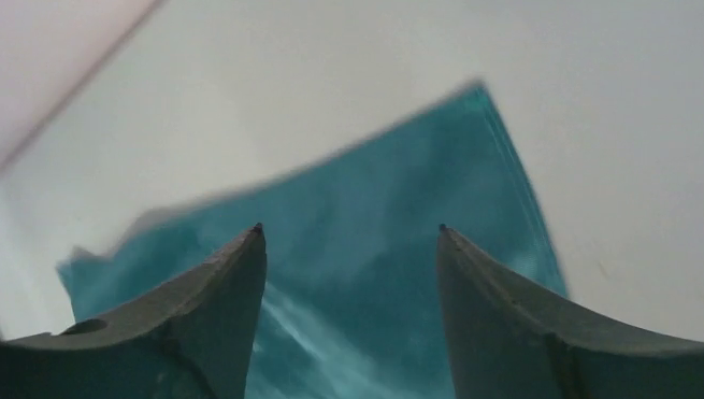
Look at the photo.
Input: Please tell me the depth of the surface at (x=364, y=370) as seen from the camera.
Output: 0.296 metres
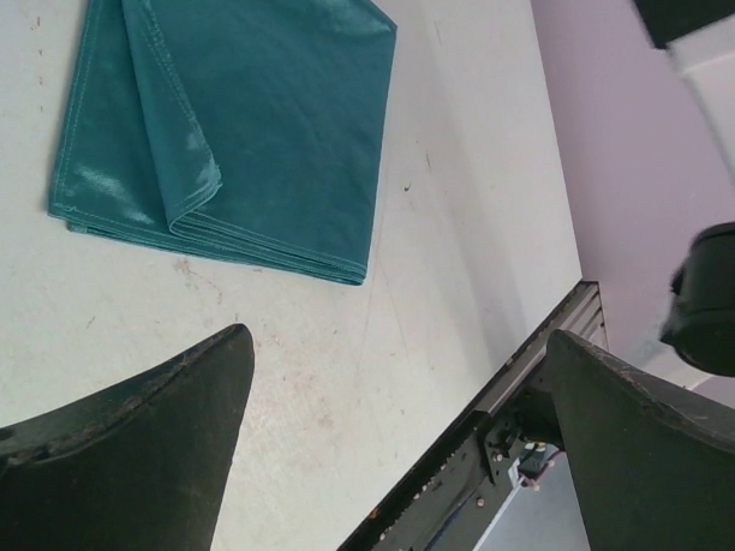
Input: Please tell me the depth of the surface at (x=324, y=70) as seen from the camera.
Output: 0.428 metres
